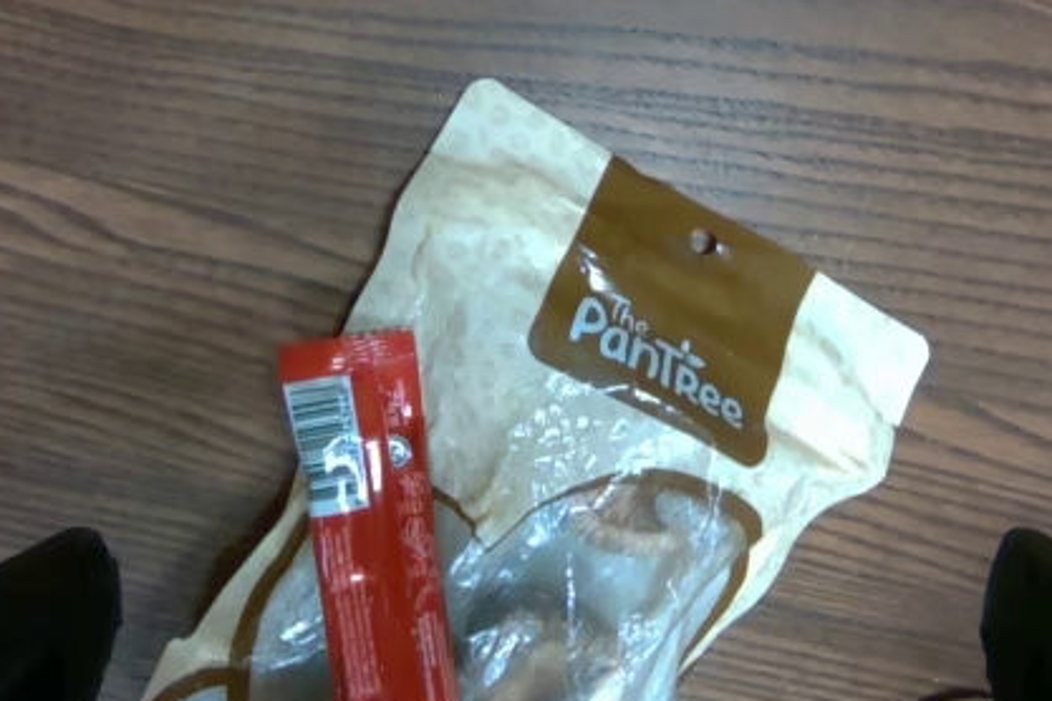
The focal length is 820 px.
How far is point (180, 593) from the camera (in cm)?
21.7
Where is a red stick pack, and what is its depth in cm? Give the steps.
Pixel: (351, 384)
Edge pixels: (316, 549), (431, 533)
Apparent size = sqrt((431 - 316)^2 + (549 - 533)^2) = 116 px
Real size ≈ 2.7 cm
Depth = focal length * real size / apparent size = 820 * 2.7 / 116 = 19.1 cm
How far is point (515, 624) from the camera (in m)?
0.21
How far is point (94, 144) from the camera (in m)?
0.21
